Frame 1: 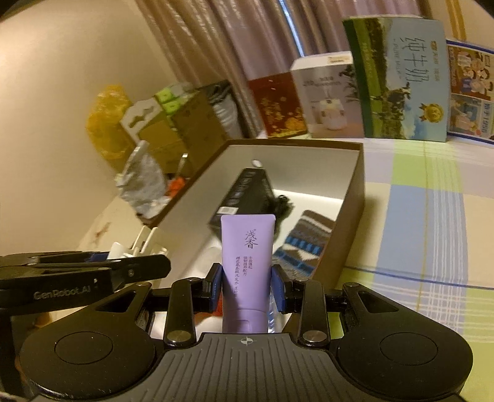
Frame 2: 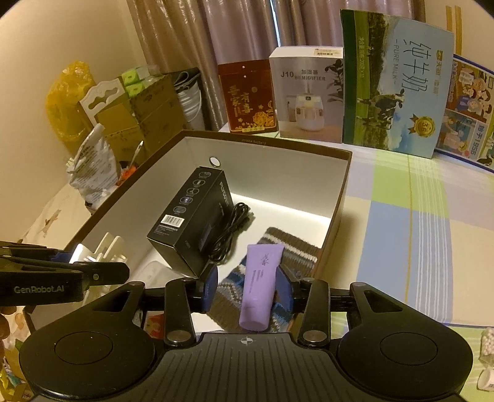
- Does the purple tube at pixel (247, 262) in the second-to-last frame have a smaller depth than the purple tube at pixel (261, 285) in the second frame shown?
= Yep
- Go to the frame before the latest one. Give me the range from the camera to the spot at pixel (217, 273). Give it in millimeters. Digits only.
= 122
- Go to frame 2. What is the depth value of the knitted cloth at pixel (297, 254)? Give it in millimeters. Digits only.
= 266
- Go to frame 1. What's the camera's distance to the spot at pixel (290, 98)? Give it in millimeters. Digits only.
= 483
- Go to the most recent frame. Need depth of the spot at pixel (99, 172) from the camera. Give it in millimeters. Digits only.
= 881
